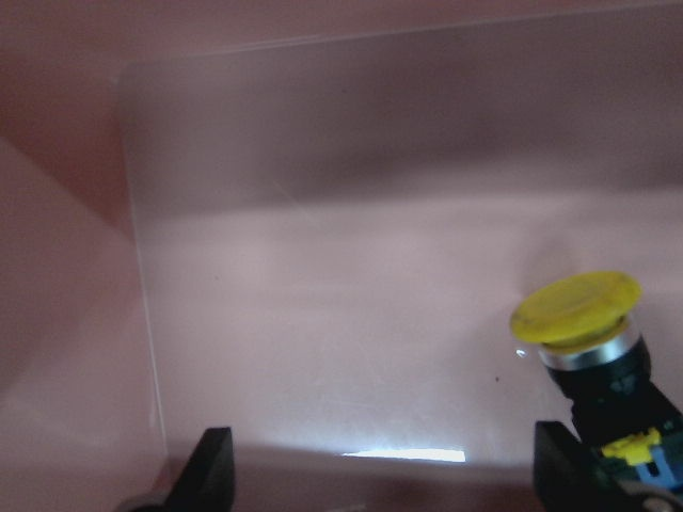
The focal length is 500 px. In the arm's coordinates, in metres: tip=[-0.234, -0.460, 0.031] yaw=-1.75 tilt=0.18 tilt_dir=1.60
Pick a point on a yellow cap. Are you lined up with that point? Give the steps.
Yellow cap: pixel (580, 308)
Spot straight below the gripper: (389, 396)
Error right in the picture ≈ 0.058 m
Error up in the picture ≈ 0.044 m
Picture right, in the arm's axes = (cos(yaw), sin(yaw)) = (cos(-1.75), sin(-1.75)) = (-0.178, -0.984)
Picture up, in the arm's axes = (-sin(yaw), cos(yaw)) = (0.984, -0.178)
Move = error right × picture right + error up × picture up = 0.058 × (-0.178, -0.984) + 0.044 × (0.984, -0.178) = (0.033, -0.065) m
Target = tip + move = (-0.234, -0.460) + (0.033, -0.065) = (-0.201, -0.525) m
Distance to move = √(0.033² + (-0.065)²) = 0.073 m
Lined up (within 0.02 m)? 0.073 ≥ 0.02, so no
